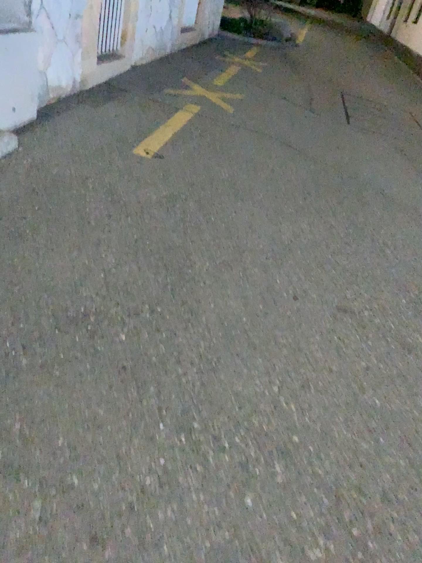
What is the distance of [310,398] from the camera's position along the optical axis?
1819mm

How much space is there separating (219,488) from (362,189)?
3.18 meters

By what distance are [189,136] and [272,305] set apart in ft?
7.40

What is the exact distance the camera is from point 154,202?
2.87 meters

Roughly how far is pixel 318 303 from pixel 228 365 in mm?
720

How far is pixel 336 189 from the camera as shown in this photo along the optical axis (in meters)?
3.83

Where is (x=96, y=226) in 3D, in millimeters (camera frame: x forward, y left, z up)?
(2479, 601, 259)

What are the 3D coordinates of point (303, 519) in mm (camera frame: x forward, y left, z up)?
(1397, -278, -726)

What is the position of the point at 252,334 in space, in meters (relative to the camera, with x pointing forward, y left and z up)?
(2.06, -0.19, -0.26)

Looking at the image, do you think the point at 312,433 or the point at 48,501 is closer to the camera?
the point at 48,501

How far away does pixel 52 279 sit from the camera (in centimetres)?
204

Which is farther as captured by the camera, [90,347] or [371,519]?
[90,347]

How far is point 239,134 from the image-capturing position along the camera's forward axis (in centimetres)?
439

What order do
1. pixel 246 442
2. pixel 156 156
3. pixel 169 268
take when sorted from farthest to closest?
pixel 156 156, pixel 169 268, pixel 246 442

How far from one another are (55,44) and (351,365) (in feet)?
10.7

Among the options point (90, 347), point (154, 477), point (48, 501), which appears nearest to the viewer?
point (48, 501)

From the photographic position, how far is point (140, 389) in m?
1.67

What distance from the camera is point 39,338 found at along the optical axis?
1739 mm

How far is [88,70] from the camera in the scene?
4.43 metres

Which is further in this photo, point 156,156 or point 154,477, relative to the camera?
point 156,156

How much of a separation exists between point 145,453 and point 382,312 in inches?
60.2

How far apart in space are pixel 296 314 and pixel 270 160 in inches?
83.2

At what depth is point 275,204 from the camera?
3.28 m
